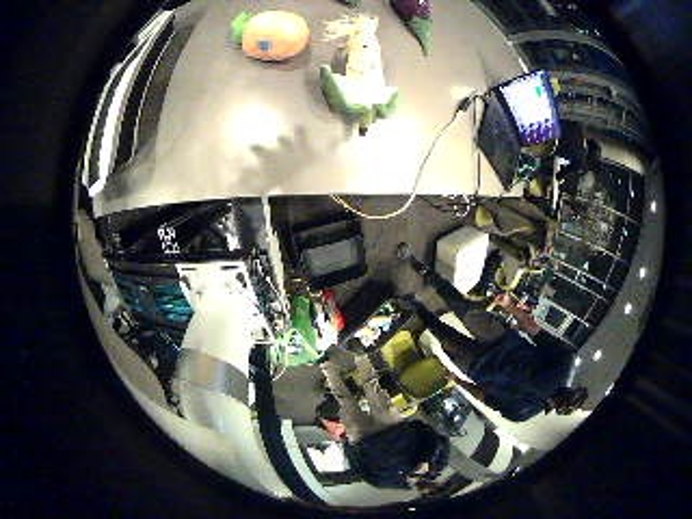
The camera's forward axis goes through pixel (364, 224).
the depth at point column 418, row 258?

About 1390mm

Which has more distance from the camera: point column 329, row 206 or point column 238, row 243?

Point column 329, row 206

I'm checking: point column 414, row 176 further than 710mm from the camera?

No

